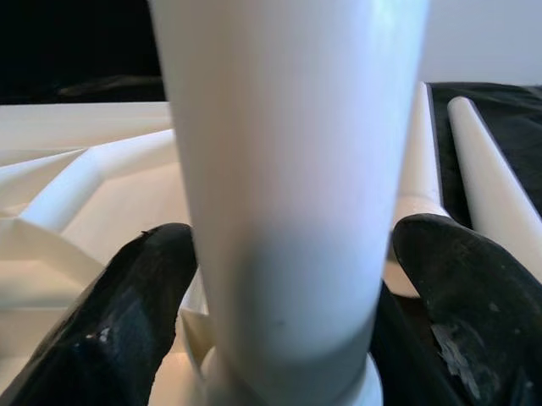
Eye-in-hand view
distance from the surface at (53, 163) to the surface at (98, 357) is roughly 0.235 m
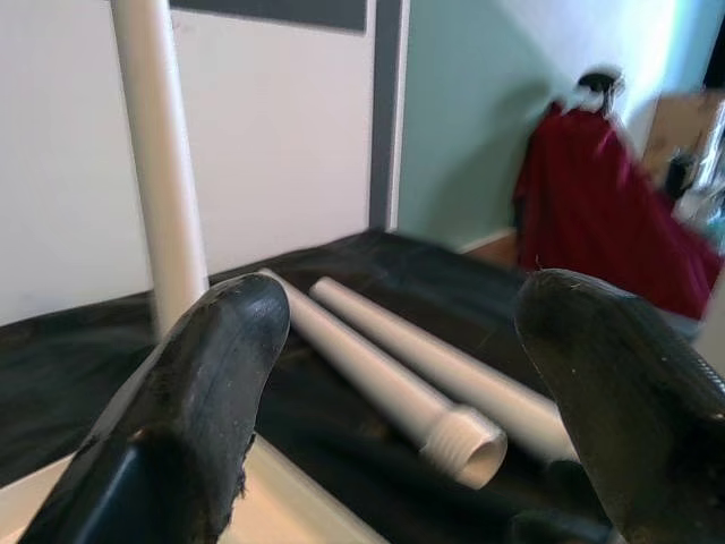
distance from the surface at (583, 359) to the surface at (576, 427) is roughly 0.014 m
